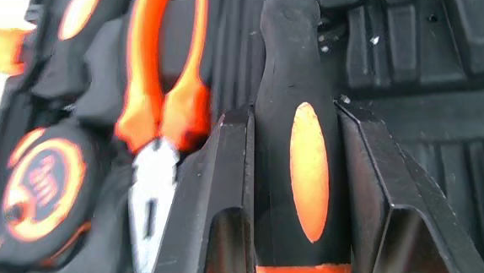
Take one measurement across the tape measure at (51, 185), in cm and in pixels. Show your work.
True span ≈ 6.3 cm
Opposite edges: (38, 265), (62, 122)
Span in the image = sqrt((62 - 38)^2 + (265 - 122)^2) = 145 px
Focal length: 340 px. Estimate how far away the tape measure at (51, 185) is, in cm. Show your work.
Distance = focal length * true span / span in the image = 340 * 6.3 / 145 = 14.8 cm
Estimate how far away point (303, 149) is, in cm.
7.5
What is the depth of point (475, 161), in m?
0.100
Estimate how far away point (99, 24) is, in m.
0.171
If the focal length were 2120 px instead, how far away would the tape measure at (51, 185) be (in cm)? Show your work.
Distance = focal length * true span / span in the image = 2120 * 6.3 / 145 = 92.1 cm
